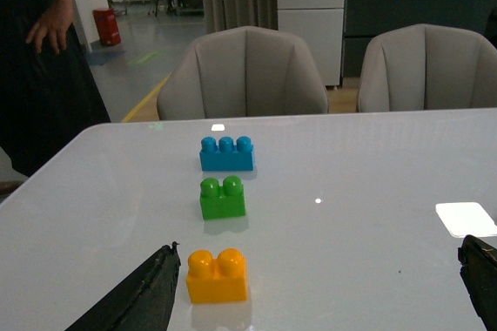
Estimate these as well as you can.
open gripper how much for the yellow block?
[A] 0.064 metres
[B] 0.124 metres
A

Distance of the yellow block from the lens?
[A] 0.695 metres
[B] 0.367 metres
B

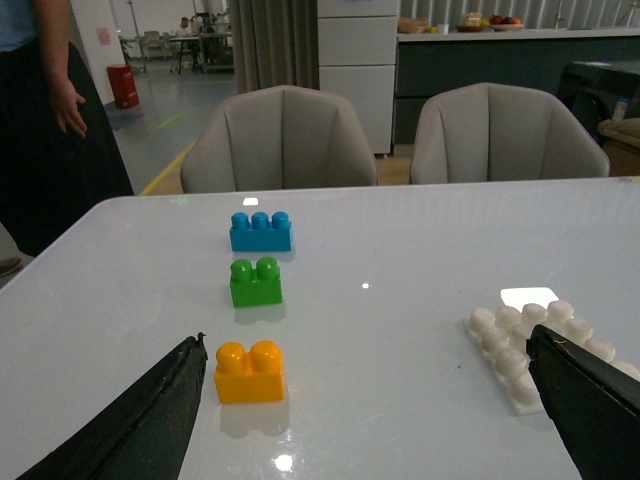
Distance of the yellow block from the lens?
[A] 3.560 metres
[B] 0.368 metres
[C] 0.784 metres
[D] 1.670 metres
B

